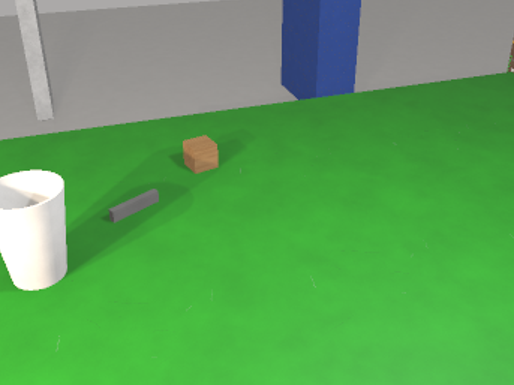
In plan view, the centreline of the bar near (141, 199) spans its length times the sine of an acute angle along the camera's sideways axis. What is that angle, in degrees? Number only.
44

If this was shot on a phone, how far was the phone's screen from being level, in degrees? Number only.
59

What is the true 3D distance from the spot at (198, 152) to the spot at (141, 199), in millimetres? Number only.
113

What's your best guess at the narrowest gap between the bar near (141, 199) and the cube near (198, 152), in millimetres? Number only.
79

